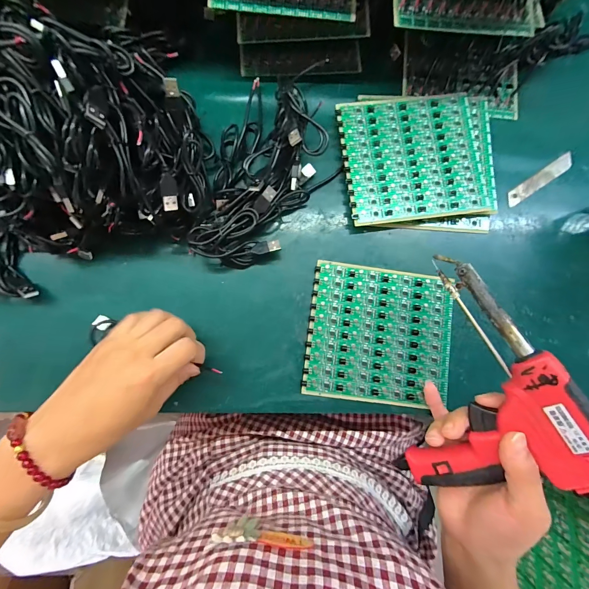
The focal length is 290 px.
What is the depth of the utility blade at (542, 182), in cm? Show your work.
Edge pixels: (507, 202), (571, 157)
Physical size ≈ 9.2 cm
Size in pixels = √((571 − 507)² + (202 − 157)²) = 78 px
Depth = focal length × physical size ÷ size in pixels = 290 × 9.2 ÷ 78 = 34.2 cm
